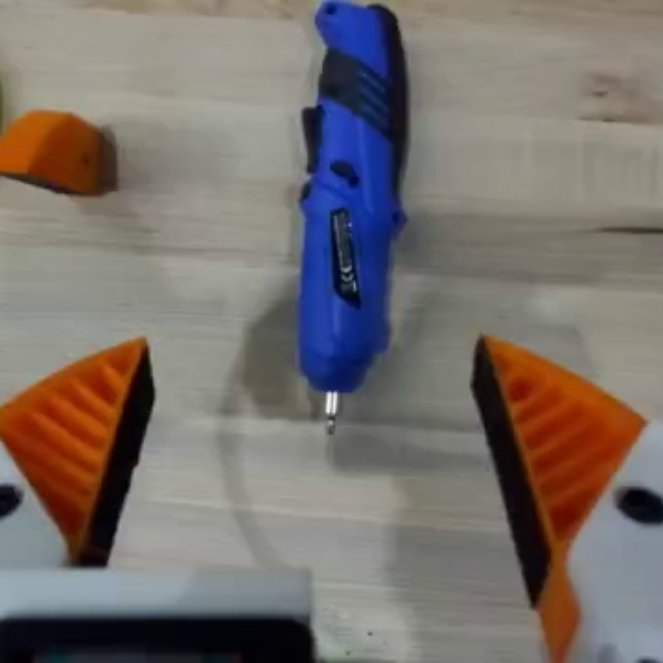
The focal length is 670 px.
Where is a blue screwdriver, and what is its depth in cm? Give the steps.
Pixel: (339, 205)
Endpoints: (302, 215), (403, 220)
Span in pixels = √((403 - 302)² + (220 - 215)²) = 101 px
True span ≈ 5.3 cm
Depth = focal length × true span / span in pixels = 670 × 5.3 / 101 = 35.2 cm
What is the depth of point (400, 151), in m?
0.352
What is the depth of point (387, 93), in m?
0.343
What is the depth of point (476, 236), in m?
0.378
